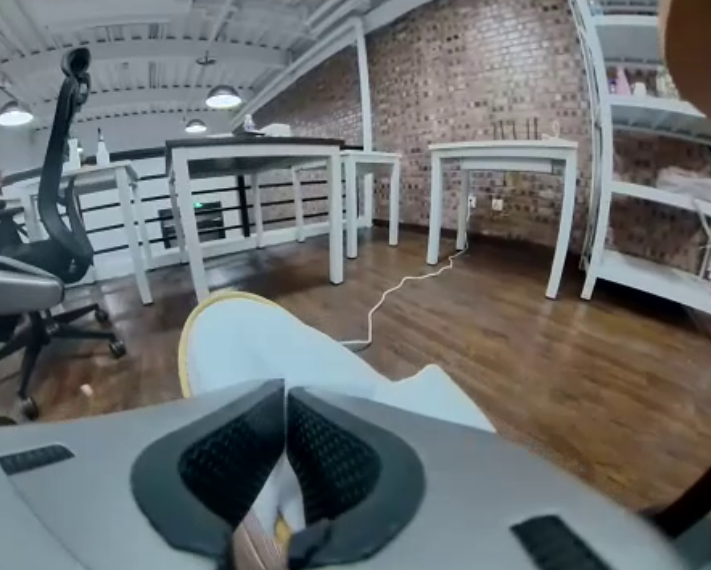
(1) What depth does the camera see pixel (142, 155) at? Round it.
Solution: Pixel (142, 155) has a depth from the camera of 123 centimeters.
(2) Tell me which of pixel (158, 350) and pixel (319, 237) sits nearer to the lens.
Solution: For pixel (158, 350) versus pixel (319, 237), closer to the camera is pixel (158, 350).
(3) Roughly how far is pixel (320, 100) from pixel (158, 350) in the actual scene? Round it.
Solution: The actual distance between pixel (320, 100) and pixel (158, 350) is close to 366 centimeters.
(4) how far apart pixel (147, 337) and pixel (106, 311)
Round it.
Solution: The actual distance between pixel (147, 337) and pixel (106, 311) is close to 49 centimeters.
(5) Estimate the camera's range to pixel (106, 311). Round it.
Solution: From the lens, pixel (106, 311) is about 87 centimeters away.
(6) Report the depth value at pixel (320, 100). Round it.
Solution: Seen from the camera, pixel (320, 100) lies at a depth of 291 centimeters.
